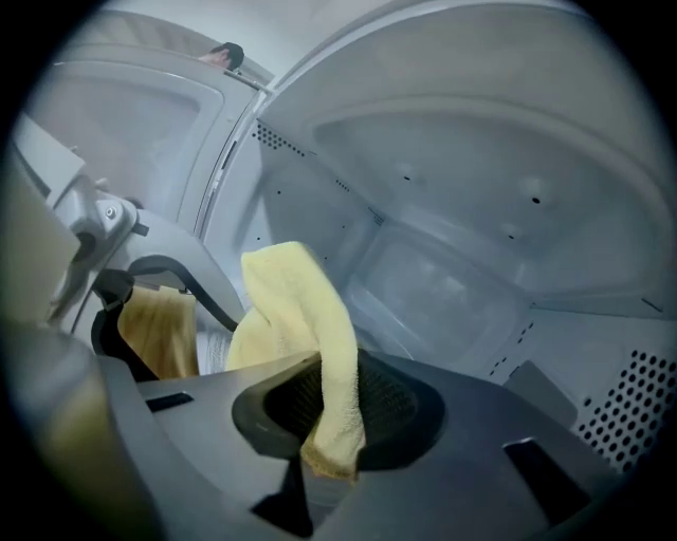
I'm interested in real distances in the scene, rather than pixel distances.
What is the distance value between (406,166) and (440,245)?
0.151m

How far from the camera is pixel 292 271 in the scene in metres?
0.114

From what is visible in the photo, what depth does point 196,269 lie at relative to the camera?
78mm

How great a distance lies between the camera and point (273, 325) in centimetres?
11.3

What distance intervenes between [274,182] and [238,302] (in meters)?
0.137

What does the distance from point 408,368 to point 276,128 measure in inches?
8.28

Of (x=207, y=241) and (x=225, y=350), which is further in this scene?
(x=207, y=241)

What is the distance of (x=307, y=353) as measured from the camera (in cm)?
9.8

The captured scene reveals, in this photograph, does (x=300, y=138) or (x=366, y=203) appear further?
(x=366, y=203)

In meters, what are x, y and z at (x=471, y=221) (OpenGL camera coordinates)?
(0.138, 0.051, -0.138)

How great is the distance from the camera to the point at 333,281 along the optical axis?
1.064 ft

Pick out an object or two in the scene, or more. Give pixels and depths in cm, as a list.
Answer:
- cloth [291, 306]: 11.4 cm

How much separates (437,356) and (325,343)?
227 mm

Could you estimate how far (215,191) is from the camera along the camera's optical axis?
0.406ft

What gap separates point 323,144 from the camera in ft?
0.421

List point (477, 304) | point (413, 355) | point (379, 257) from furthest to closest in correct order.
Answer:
point (379, 257), point (413, 355), point (477, 304)

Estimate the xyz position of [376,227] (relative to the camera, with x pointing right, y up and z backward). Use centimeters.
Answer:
(6.8, 8.2, -30.2)

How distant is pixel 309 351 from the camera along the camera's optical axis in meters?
0.102
